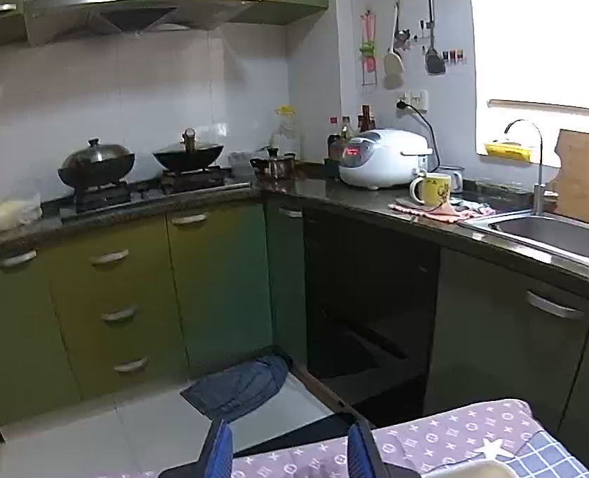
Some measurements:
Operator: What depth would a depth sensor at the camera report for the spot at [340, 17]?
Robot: ~1.83 meters
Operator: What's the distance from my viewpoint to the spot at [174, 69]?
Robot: ~1.93 meters
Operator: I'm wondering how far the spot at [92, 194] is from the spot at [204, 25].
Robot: ~0.98 meters
